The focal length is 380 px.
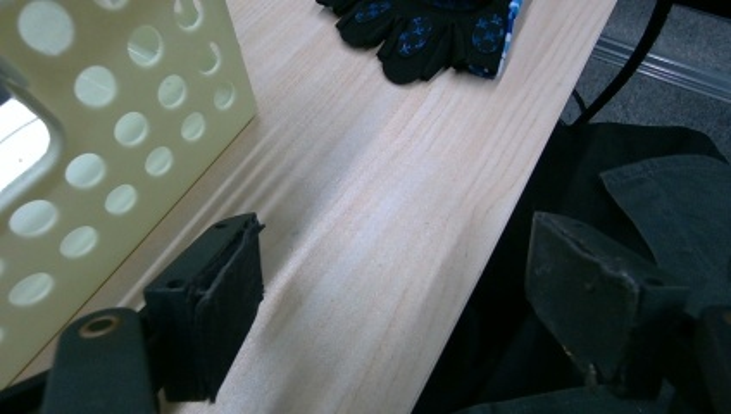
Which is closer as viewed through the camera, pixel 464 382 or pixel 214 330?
pixel 214 330

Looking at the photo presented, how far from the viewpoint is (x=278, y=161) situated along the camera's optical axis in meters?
0.138

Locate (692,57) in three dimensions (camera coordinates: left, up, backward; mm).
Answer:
(-972, 445, -1107)

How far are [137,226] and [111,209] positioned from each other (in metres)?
0.014

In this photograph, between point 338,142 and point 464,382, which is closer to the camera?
point 338,142

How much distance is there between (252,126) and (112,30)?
67 millimetres

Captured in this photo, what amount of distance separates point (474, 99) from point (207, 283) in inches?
4.92

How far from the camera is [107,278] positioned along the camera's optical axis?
0.384 ft

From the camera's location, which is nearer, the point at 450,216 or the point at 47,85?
the point at 47,85

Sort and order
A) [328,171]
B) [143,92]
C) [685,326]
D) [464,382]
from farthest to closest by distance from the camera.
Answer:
1. [464,382]
2. [328,171]
3. [143,92]
4. [685,326]

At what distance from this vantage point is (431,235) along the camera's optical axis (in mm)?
124

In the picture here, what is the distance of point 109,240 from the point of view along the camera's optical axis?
4.33 inches

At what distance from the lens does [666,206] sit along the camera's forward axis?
0.212 metres

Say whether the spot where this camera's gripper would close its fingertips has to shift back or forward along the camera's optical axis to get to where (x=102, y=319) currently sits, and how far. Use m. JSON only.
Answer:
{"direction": "back", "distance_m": 0.053}

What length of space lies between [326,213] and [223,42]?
6.1 cm

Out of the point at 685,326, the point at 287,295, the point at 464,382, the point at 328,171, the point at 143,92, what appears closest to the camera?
the point at 685,326

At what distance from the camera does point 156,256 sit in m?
0.121

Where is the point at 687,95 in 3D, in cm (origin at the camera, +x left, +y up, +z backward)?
(-90.2, 31.3, -104.3)

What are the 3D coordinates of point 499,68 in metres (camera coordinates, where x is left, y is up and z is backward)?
(-0.054, 0.056, -0.150)

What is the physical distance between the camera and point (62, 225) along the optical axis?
93 mm

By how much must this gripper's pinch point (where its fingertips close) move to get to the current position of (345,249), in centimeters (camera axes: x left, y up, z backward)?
(1.6, -0.6, -0.9)

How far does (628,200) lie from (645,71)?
1.158 meters

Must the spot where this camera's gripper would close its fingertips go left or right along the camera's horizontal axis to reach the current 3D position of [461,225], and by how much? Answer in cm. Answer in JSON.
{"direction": "right", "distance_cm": 2.2}

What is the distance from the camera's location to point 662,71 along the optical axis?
108.3 cm

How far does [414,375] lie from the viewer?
0.105 meters

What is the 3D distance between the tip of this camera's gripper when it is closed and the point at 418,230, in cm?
1.4
